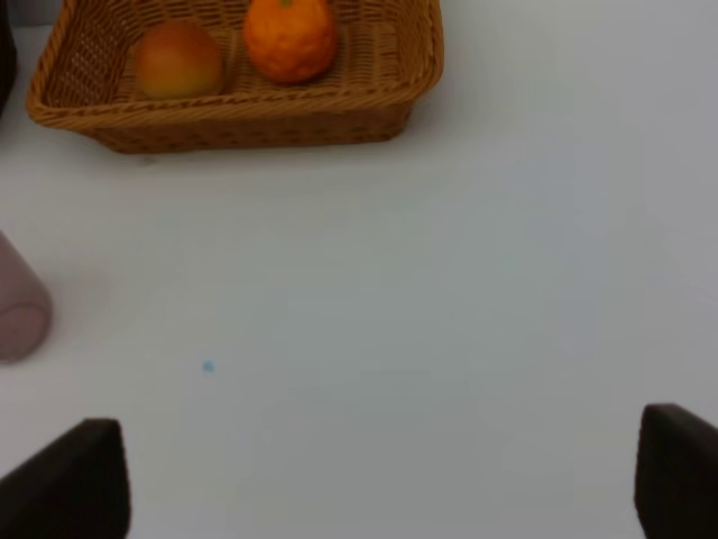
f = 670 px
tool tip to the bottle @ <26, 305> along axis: 28 centimeters
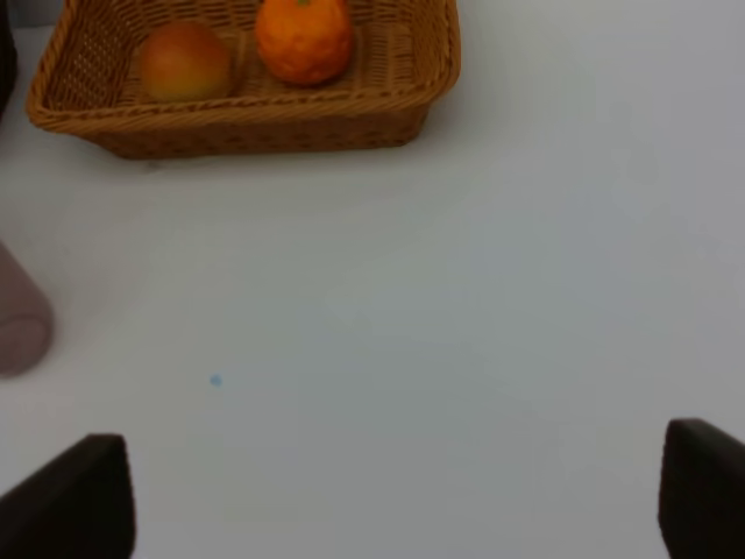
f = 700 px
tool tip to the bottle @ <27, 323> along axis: 28 centimeters
